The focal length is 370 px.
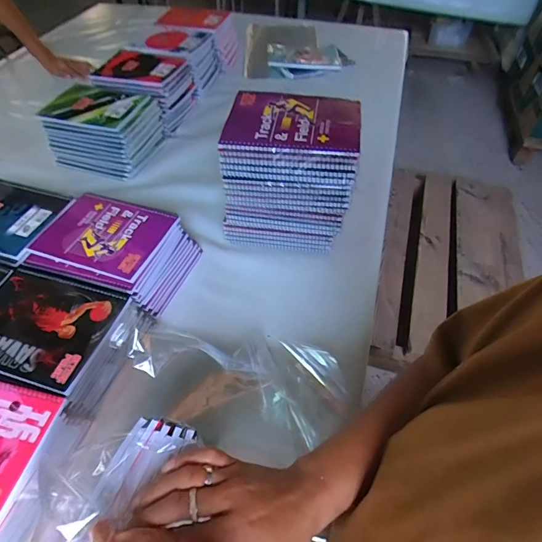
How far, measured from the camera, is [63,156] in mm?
826

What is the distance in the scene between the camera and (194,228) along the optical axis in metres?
0.719

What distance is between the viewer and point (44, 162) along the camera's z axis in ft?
2.835

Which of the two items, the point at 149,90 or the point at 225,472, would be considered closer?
the point at 225,472

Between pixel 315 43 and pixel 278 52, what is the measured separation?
0.304 metres

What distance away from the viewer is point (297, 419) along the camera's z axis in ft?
1.639

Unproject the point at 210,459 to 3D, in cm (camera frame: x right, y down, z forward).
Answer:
(-4.7, 14.4, 28.2)

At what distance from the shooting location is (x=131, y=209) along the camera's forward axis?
0.640m

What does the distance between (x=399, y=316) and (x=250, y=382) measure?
949mm

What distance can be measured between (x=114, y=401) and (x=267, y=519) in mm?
332

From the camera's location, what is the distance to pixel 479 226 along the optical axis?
1.572m

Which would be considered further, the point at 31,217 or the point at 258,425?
the point at 31,217

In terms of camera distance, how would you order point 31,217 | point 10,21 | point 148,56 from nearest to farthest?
point 31,217
point 148,56
point 10,21

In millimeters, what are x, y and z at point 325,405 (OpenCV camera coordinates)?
(74, 182, 498)

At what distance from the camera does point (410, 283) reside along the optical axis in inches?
56.68

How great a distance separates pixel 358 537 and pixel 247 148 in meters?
0.451

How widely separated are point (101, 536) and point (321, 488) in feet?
0.524

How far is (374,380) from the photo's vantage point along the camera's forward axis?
1.362 m

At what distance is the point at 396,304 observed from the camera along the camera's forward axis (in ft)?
4.483

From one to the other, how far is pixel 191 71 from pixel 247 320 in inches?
28.16

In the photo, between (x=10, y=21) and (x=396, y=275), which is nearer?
(x=10, y=21)

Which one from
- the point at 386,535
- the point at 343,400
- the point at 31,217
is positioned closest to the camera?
the point at 386,535

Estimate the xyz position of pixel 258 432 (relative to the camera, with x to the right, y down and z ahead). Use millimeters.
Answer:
(-17, 220, 504)
